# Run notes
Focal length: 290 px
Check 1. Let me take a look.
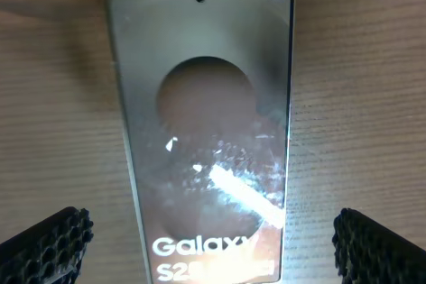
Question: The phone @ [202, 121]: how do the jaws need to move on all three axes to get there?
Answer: left by 0.4 cm, up by 1.2 cm and forward by 5.2 cm

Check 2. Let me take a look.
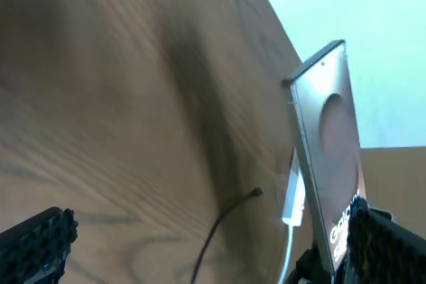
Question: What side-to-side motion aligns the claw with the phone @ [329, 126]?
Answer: right by 8.3 cm

